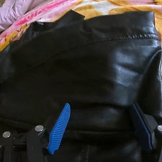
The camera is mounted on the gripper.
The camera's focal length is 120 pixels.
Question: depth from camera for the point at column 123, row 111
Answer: 0.110 m.

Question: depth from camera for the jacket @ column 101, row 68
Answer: 0.125 m.

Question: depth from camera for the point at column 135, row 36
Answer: 0.130 m.

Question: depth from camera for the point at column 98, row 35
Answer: 0.143 m.

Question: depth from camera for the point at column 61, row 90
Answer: 0.140 m.

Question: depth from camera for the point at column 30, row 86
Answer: 0.165 m.

